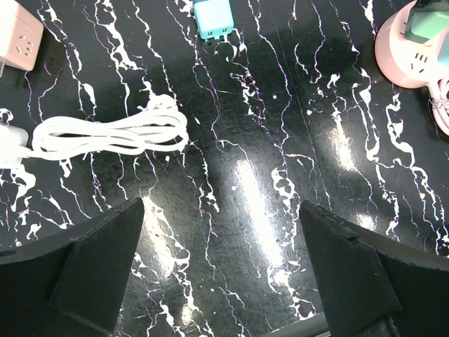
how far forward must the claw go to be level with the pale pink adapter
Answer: 8.0 inches
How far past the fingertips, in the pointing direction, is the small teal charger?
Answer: 9.9 inches
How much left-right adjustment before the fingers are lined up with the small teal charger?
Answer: 0.5 inches left
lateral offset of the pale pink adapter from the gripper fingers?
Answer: 8.5 inches left
